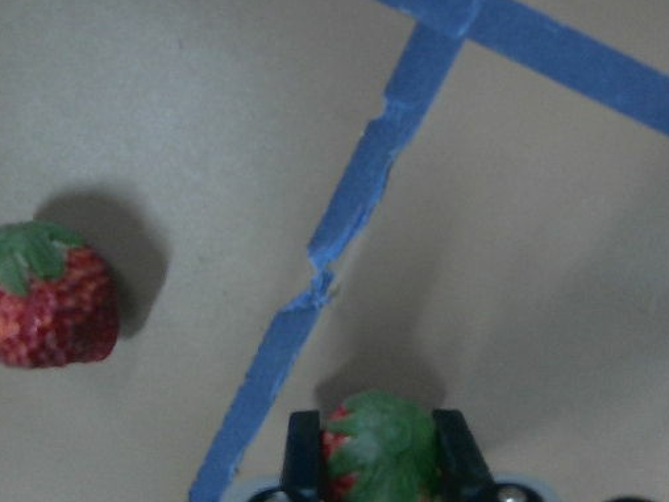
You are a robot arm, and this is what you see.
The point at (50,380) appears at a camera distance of 16.5 centimeters.
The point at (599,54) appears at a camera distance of 11.6 centimeters.
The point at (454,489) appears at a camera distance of 12.8 centimeters.
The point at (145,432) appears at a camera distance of 16.9 centimeters.
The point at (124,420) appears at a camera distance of 16.8 centimeters.
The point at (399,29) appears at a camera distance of 11.7 centimeters.
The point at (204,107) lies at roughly 12.8 centimeters from the camera.
